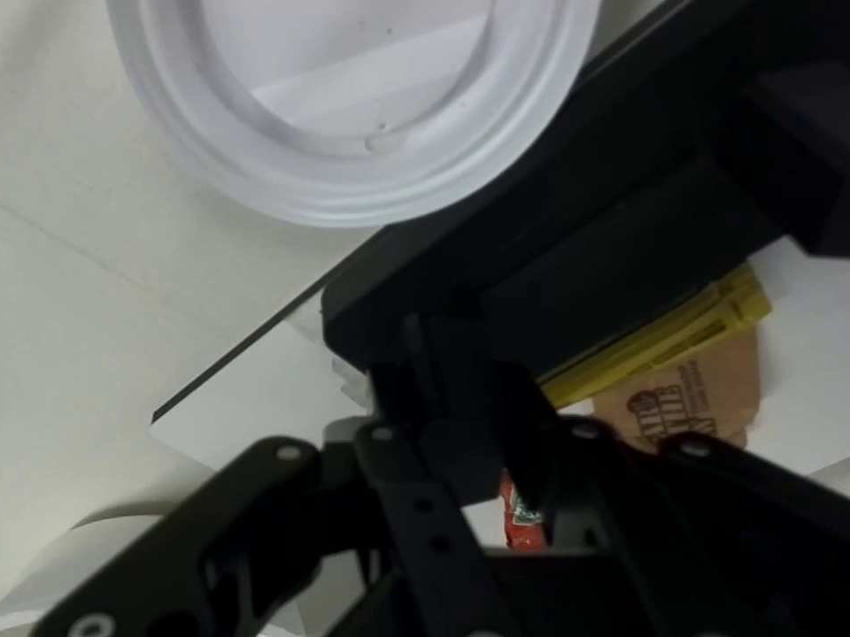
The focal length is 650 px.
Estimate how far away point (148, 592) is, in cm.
8.7
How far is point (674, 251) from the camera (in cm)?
15.9
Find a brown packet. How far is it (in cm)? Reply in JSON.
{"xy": [696, 395], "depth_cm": 20.4}
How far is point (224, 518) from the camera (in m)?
0.102
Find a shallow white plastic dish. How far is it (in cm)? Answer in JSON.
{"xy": [346, 109], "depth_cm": 14.9}
